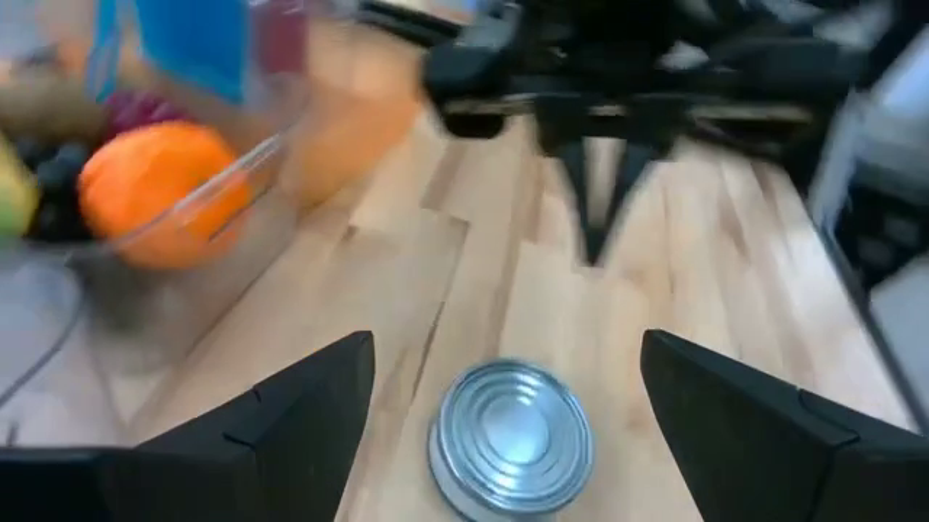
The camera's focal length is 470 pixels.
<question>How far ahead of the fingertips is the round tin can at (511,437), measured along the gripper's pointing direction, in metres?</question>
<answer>0.096 metres</answer>
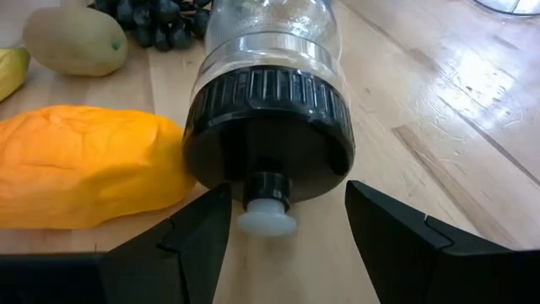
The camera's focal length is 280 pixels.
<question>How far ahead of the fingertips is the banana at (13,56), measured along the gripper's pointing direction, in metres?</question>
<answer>0.113 metres</answer>
